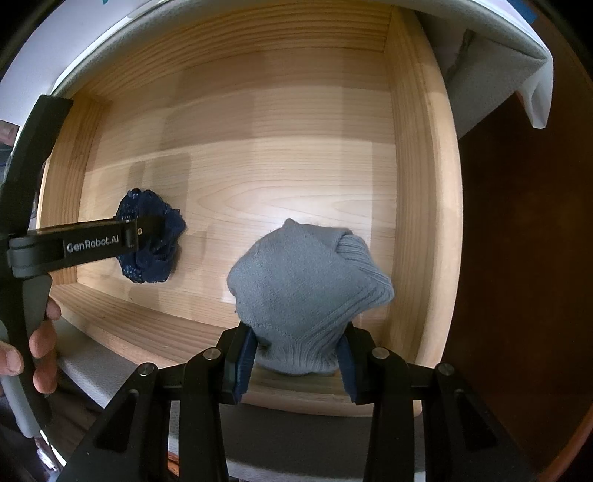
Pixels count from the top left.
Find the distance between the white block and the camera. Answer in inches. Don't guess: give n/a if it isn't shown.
n/a
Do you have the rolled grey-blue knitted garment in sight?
Yes.
